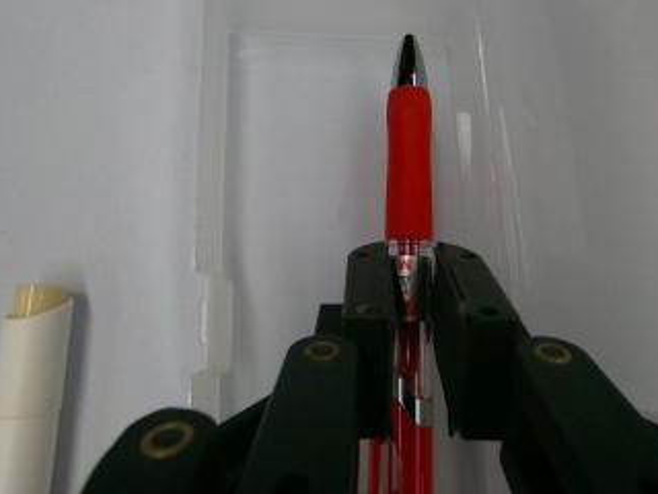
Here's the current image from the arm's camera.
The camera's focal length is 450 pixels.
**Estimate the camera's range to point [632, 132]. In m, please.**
0.13 m.

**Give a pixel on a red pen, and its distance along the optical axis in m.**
[408, 163], 0.09 m

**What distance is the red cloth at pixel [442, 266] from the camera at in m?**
Not in this picture.

